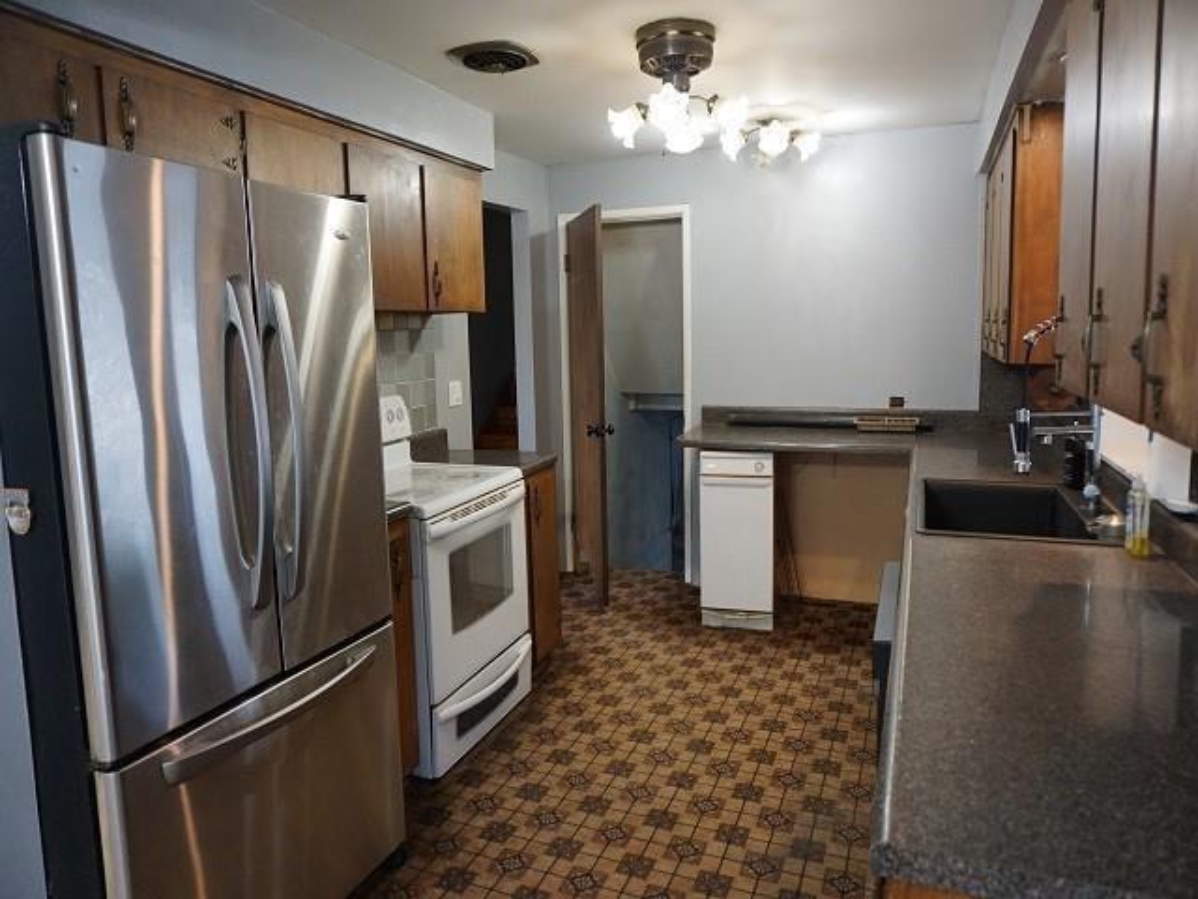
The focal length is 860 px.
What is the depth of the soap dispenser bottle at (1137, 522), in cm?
191.4
